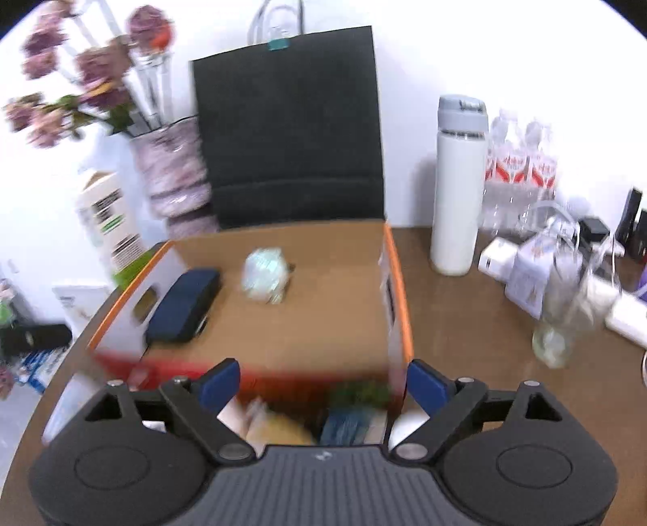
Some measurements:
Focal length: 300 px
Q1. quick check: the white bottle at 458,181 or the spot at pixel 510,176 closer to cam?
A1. The white bottle at 458,181

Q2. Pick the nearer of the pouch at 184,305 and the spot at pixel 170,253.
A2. The pouch at 184,305

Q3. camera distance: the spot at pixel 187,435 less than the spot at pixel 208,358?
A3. Yes

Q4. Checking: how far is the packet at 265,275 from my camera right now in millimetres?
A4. ~351 mm

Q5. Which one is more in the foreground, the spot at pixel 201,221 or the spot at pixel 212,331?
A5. The spot at pixel 212,331

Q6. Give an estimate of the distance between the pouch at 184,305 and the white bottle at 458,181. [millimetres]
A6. ~365 mm

